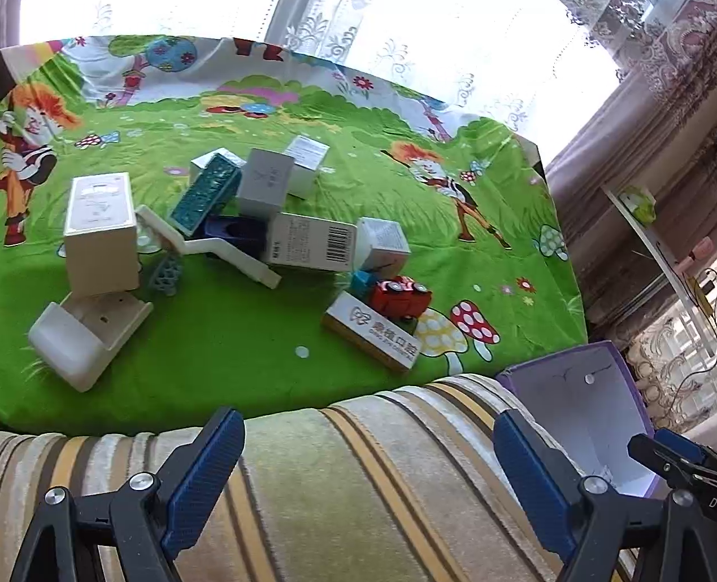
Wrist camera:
* **depth of the point at column 480, row 507:** 0.133 metres
* **closer one (the point at column 217, row 322, the point at column 292, row 427):** the point at column 292, row 427
* **greater camera distance (the point at column 494, row 469, the point at column 330, row 187):** the point at column 330, row 187
* **Distance (the point at column 331, row 390, the point at column 217, row 322):** 0.097 metres
